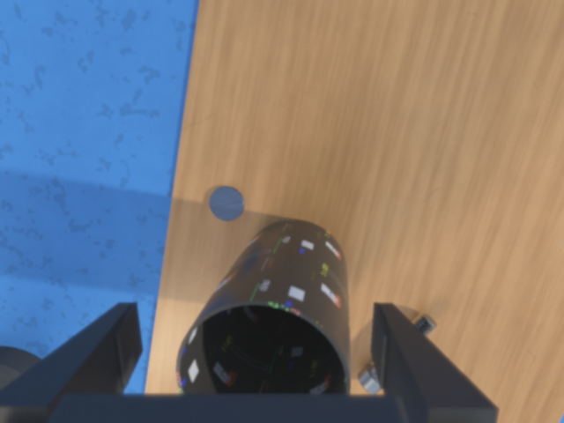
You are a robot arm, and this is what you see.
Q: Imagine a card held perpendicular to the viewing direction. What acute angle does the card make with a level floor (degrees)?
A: 18 deg
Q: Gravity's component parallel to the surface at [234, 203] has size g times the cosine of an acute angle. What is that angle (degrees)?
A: 90 deg
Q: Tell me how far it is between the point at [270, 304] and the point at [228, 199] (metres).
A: 0.114 m
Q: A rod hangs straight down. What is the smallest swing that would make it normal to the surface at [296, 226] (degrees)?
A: 88 deg
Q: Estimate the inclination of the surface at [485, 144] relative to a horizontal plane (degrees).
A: 0 deg
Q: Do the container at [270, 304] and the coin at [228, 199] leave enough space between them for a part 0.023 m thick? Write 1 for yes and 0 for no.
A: 0
